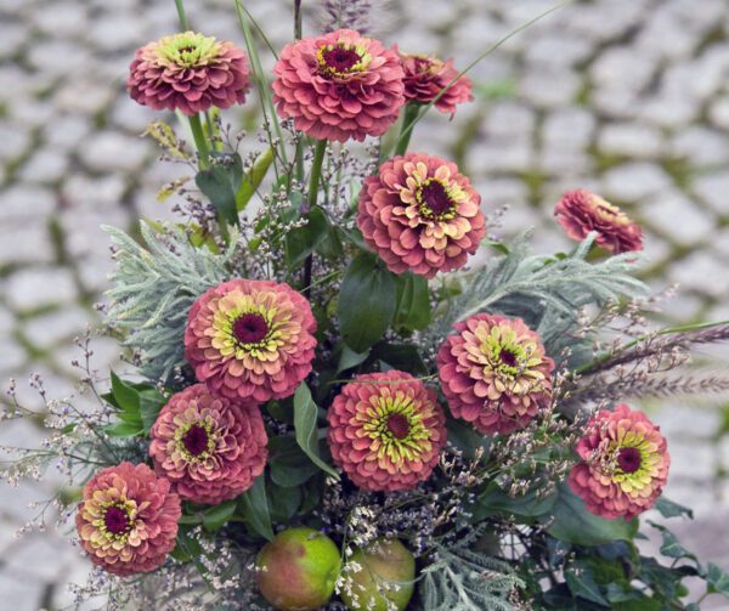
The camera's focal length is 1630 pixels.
The width of the green leaf at [366, 301] is 3.0 cm.
The width of the pink zinnia bloom at [339, 86] is 6.3 cm.
The width of the lime green flower center at [396, 428] is 3.6 cm.
The width of the green stem at [312, 203] is 0.4 cm.
As the crow flies, the green stem at [312, 203] to the green leaf at [366, 301] is 6.5 cm.
The estimated depth of the lime green flower center at [396, 428] from the camera is 82.2 cm.
The photo places the green stem at [312, 203] at a depth of 86.9 cm.
